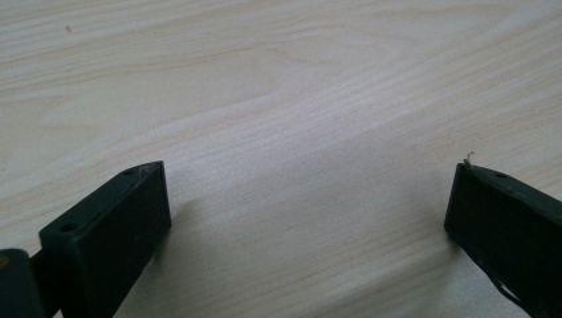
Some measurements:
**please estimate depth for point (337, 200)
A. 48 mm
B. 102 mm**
B.

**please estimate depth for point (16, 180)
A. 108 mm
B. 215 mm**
A.

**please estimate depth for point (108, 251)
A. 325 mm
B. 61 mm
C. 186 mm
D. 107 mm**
B.

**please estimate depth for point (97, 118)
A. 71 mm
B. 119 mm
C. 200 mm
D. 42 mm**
B.

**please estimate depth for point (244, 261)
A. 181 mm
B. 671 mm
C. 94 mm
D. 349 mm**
C.

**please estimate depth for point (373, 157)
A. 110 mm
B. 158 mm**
A.

